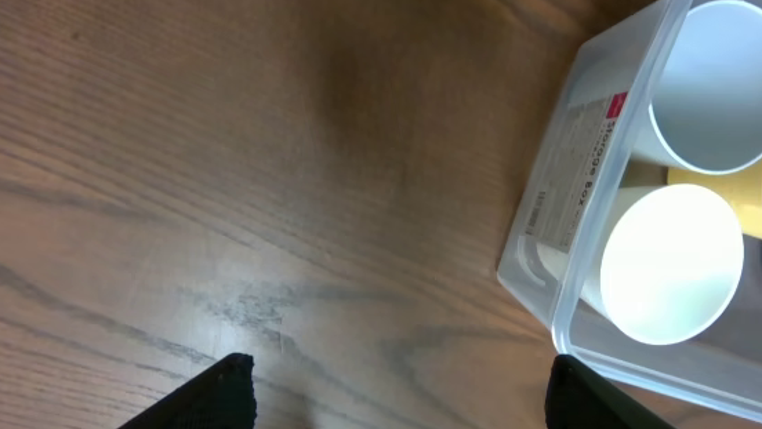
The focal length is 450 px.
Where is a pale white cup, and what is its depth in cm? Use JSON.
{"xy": [668, 261], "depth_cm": 21.3}
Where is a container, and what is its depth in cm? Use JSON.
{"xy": [757, 337], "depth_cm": 33.3}
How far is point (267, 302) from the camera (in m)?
0.27
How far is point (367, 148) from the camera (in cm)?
26.4
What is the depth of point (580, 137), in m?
0.23
